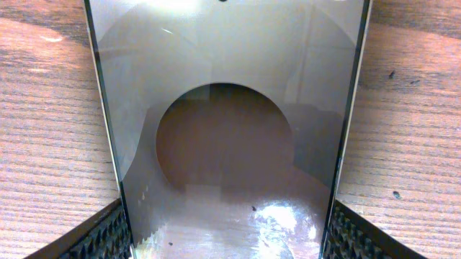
Right now, the phone at (x=227, y=75) is 2.2 inches from the gripper tips.
